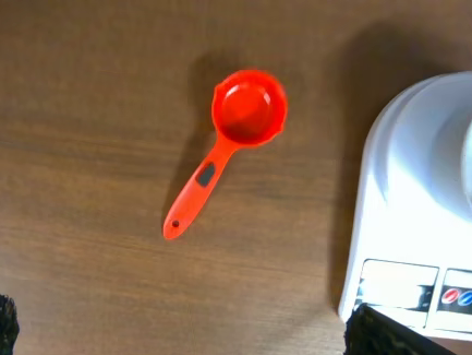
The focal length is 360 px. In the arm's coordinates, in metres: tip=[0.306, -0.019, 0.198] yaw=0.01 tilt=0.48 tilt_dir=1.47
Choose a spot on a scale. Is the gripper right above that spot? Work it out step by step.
Scale: at (438, 273)
Going straight down, the gripper lands at: (172, 241)
Offset right in the picture ≈ 0.226 m
Offset up in the picture ≈ -0.024 m
Picture right, in the arm's axes = (cos(yaw), sin(yaw)) = (cos(0.01), sin(0.01)) = (1.000, 0.010)
Picture up, in the arm's axes = (-sin(yaw), cos(yaw)) = (-0.010, 1.000)
Move = offset right × picture right + offset up × picture up = 0.226 × (1.000, 0.010) + (-0.024) × (-0.010, 1.000) = (0.226, -0.022) m
Target = tip + move = (0.306, -0.019) + (0.226, -0.022) = (0.532, -0.041) m
Length of the move = √(0.226² + (-0.022)²) = 0.227 m
Lined up (within 0.02 m)? 0.227 ≥ 0.02, so no
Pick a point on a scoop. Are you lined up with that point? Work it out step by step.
Scoop: at (249, 103)
Going straight down, the gripper lands at: (172, 241)
Offset right in the picture ≈ 0.062 m
Offset up in the picture ≈ 0.117 m
Picture right, in the arm's axes = (cos(yaw), sin(yaw)) = (cos(0.01), sin(0.01)) = (1.000, 0.010)
Picture up, in the arm's axes = (-sin(yaw), cos(yaw)) = (-0.010, 1.000)
Move = offset right × picture right + offset up × picture up = 0.062 × (1.000, 0.010) + 0.117 × (-0.010, 1.000) = (0.061, 0.118) m
Target = tip + move = (0.306, -0.019) + (0.061, 0.118) = (0.367, 0.099) m
Length of the move = √(0.061² + 0.118²) = 0.133 m
Lined up (within 0.02 m)? 0.133 ≥ 0.02, so no
